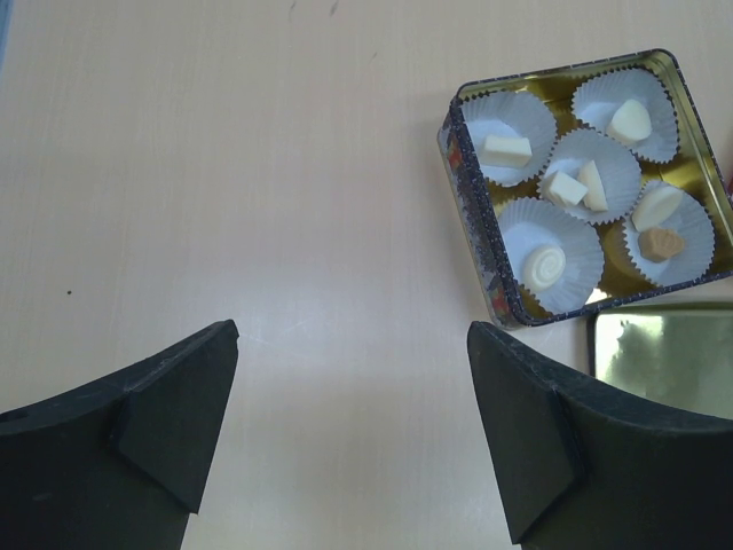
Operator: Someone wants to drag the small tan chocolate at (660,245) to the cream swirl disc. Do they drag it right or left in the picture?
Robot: left
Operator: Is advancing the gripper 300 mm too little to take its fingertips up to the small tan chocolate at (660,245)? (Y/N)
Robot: N
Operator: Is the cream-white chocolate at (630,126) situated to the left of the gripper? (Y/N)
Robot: N
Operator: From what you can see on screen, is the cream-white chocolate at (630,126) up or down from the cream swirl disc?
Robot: up
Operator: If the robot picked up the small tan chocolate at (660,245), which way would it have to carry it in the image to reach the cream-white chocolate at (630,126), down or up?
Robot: up
